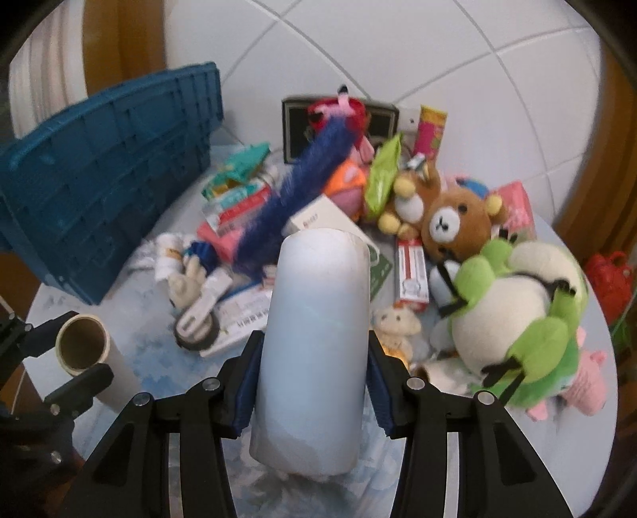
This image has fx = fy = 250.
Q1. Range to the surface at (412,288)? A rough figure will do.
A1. 12 in

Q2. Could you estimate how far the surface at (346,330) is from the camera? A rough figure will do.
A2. 4 in

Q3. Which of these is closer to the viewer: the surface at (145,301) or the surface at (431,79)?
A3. The surface at (145,301)

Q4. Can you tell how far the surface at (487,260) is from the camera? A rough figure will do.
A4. 8 in

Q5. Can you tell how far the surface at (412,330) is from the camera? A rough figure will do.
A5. 10 in

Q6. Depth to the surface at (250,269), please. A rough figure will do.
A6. 12 in

